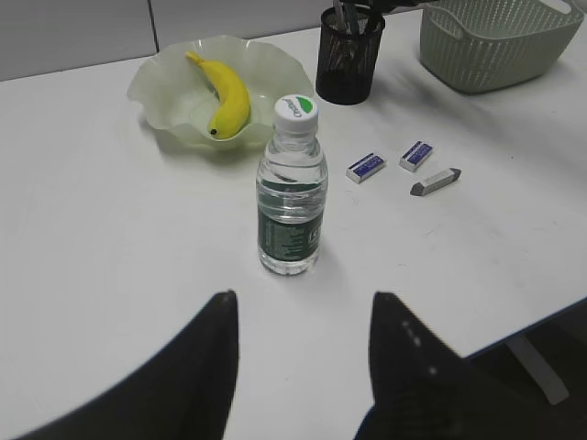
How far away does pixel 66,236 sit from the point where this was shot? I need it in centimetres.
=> 44.2
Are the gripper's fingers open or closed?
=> The gripper is open, with a gap between its two fingers.
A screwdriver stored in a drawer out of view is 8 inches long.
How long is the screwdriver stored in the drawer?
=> 8 inches
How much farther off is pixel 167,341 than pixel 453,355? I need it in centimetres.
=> 28.6
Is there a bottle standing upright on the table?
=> Yes, there is.
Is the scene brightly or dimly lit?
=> The scene is brightly lit.
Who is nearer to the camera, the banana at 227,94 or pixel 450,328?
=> pixel 450,328
